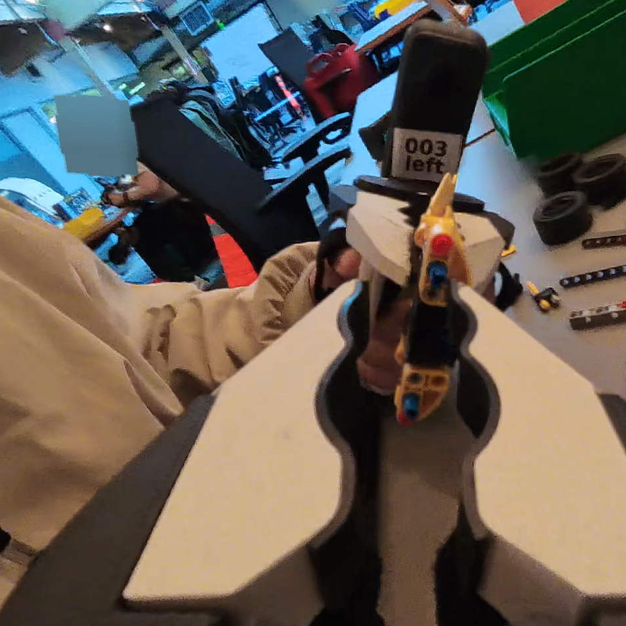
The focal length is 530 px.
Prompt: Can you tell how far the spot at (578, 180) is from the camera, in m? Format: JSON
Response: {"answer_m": 0.411}

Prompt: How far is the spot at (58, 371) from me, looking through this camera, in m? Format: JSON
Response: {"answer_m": 0.340}

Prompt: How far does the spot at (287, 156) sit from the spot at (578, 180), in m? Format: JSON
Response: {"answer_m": 1.337}

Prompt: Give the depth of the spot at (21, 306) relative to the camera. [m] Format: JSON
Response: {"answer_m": 0.347}

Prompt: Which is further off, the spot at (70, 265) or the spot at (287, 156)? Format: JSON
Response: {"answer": "spot at (287, 156)"}

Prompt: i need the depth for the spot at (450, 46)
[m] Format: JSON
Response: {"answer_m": 0.270}

